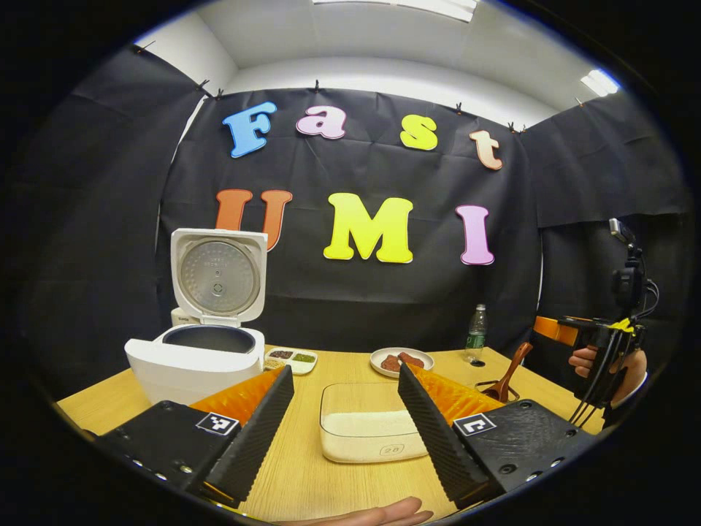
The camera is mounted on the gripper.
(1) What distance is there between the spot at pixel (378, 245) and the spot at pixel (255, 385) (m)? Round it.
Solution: 0.77 m.
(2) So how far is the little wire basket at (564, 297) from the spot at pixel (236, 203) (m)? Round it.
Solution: Not in frame.
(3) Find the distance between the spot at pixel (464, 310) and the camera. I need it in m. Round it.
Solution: 0.84 m.
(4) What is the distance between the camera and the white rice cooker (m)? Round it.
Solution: 0.23 m.
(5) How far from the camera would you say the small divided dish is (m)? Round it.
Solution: 0.63 m.
